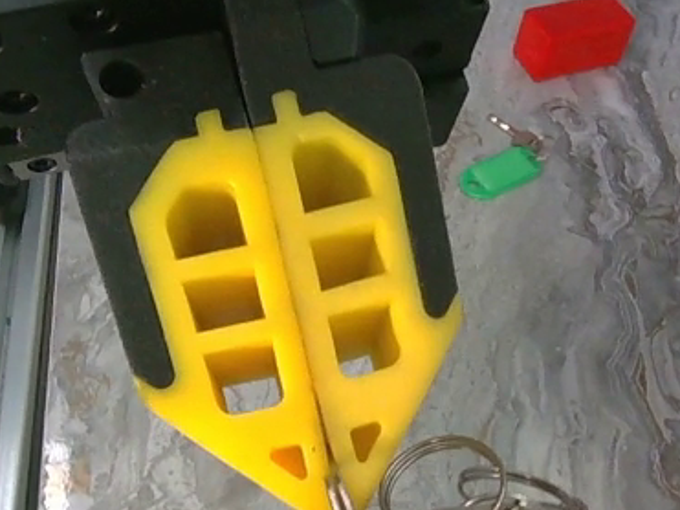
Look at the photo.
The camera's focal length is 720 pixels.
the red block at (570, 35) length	7 cm
